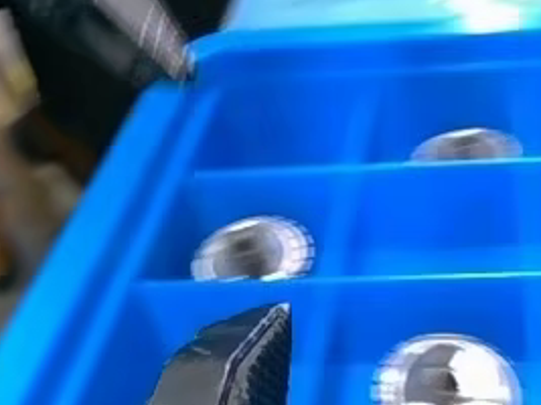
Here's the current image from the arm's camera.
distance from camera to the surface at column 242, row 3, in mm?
Estimated at 448 mm.

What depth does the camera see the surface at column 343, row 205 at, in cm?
About 23.7 cm from the camera.

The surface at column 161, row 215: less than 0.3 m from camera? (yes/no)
yes

